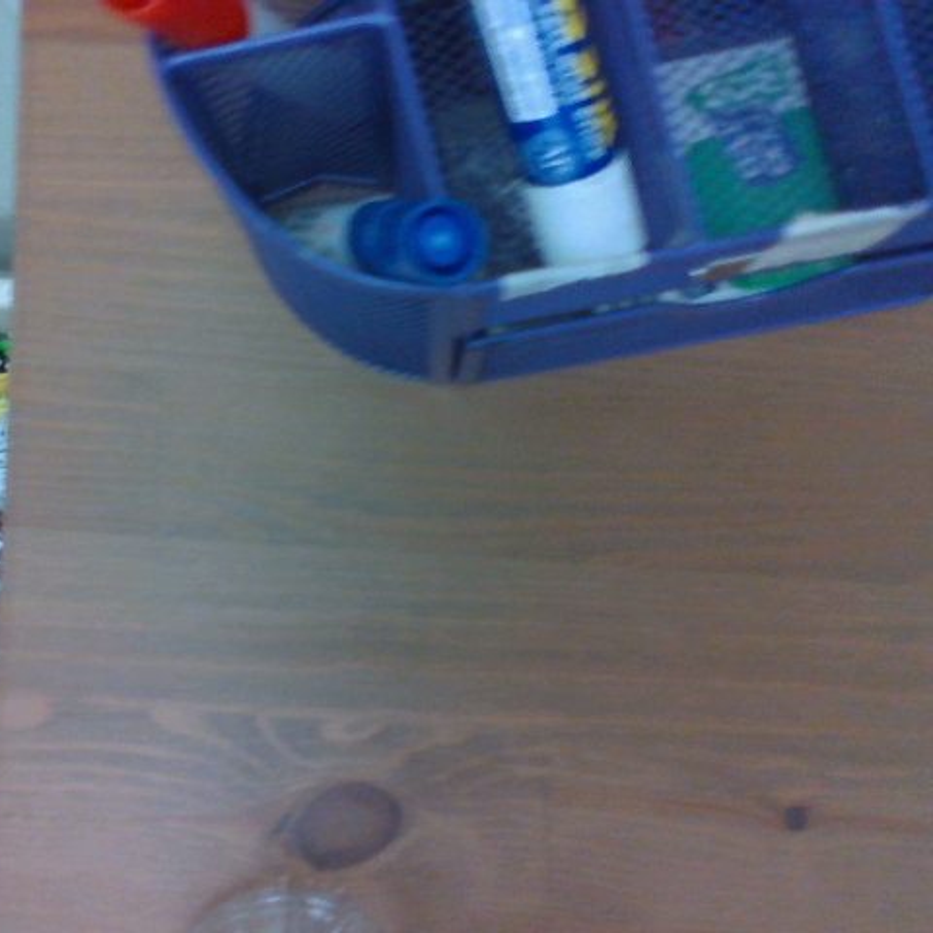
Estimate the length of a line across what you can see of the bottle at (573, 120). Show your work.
Actual size ≈ 1.9 cm
Edge pixels: (513, 137), (613, 110)
Apparent size = √((613 - 513)² + (137 - 110)²) = 104 px
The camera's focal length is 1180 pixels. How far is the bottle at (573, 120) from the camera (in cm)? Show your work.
Depth = focal length × actual size / apparent size = 1180 × 1.9 / 104 = 21.6 cm
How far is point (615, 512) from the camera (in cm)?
31.1
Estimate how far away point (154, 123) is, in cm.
32.5
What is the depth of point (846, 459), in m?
0.309
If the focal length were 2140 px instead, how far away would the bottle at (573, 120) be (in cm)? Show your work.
Depth = focal length × actual size / apparent size = 2140 × 1.9 / 104 = 39.1 cm
